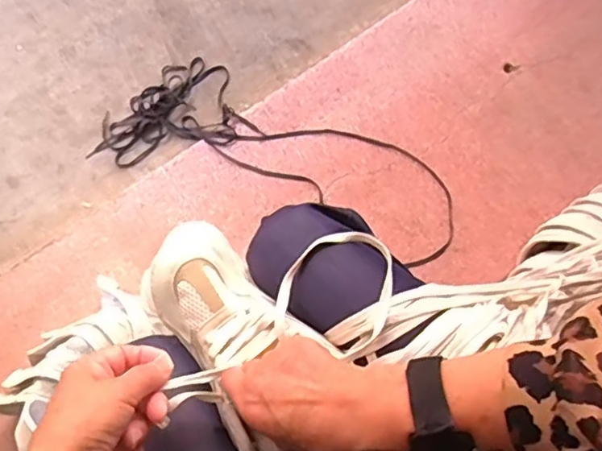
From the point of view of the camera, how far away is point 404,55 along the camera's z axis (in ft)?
3.54

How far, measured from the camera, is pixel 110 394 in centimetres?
35.5

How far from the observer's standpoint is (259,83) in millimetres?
1063

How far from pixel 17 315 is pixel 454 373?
2.503 feet

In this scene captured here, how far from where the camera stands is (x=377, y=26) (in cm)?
109.0

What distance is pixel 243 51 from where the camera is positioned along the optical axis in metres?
1.08

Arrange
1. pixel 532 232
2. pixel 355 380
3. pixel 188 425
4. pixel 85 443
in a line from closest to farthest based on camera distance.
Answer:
1. pixel 85 443
2. pixel 355 380
3. pixel 188 425
4. pixel 532 232

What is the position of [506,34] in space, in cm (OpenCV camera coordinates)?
(38.0, -35.5, 110.8)

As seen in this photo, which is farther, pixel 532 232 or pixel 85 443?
pixel 532 232

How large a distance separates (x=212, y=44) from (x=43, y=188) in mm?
401

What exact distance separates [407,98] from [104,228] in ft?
1.86

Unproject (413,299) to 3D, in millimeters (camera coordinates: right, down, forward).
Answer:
(91, 60, 484)

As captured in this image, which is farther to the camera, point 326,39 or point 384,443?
point 326,39

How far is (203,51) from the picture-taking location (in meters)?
1.08

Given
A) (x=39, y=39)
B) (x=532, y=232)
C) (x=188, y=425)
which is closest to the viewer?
(x=188, y=425)

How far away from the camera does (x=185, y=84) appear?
41.14 inches

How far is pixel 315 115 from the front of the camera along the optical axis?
40.49 inches

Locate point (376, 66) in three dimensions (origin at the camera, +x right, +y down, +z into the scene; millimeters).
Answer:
(137, -289, 1071)

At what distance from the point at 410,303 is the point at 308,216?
4.70 inches

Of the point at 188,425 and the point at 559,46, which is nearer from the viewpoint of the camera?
the point at 188,425

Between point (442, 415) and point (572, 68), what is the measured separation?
96.2cm

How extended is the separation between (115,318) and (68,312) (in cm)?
19.0

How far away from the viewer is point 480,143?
1.03 meters
